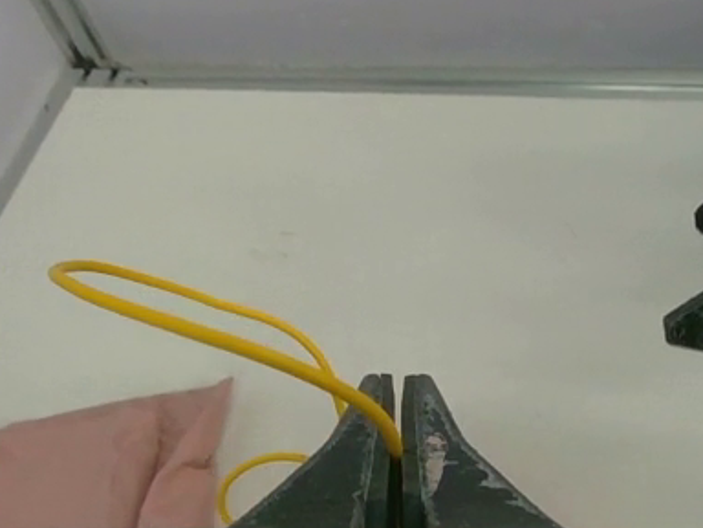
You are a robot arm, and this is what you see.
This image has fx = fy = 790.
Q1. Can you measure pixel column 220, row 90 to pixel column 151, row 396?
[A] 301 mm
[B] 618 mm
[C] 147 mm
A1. A

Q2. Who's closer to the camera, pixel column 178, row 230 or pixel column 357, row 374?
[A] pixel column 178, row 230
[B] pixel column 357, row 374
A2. B

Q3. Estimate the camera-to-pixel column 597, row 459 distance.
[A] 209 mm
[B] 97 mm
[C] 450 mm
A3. C

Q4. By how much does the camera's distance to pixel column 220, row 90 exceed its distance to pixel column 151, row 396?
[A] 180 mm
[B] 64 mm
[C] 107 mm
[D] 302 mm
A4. A

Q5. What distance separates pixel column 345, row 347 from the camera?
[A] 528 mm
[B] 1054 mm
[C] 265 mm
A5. A

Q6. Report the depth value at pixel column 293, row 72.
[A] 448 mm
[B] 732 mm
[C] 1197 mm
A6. B

